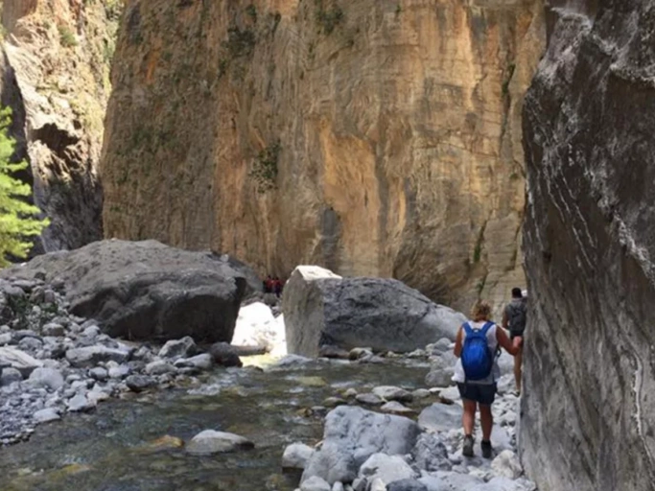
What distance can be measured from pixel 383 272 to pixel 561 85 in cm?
1747

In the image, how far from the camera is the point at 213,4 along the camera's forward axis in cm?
3809

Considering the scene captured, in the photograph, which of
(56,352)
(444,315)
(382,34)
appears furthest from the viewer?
(382,34)

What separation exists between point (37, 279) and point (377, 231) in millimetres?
10624

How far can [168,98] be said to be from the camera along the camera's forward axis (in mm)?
41464

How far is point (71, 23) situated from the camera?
62.2 meters

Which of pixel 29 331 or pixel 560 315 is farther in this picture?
pixel 29 331

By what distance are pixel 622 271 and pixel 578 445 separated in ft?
3.93

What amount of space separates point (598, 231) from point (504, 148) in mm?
16381

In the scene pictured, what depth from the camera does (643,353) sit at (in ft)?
12.1

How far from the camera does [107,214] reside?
43.8 meters

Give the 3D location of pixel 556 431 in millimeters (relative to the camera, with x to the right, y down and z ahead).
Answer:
(1481, 1199, 5075)

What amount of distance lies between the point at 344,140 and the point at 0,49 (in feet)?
105

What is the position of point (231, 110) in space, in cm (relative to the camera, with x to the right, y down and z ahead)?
(-426, -598, 3501)

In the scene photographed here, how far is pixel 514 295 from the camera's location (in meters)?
9.20

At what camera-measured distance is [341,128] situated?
24.3 m

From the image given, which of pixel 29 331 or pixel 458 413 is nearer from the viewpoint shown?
pixel 458 413

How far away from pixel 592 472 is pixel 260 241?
93.2 ft

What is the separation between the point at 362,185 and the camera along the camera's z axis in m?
24.5

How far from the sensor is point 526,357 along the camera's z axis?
20.6 ft

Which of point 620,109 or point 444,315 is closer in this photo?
point 620,109

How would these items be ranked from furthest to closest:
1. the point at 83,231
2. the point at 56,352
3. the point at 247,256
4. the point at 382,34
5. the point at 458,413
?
the point at 83,231 → the point at 247,256 → the point at 382,34 → the point at 56,352 → the point at 458,413

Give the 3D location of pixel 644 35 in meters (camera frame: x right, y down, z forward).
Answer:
(1.58, -1.05, 3.91)
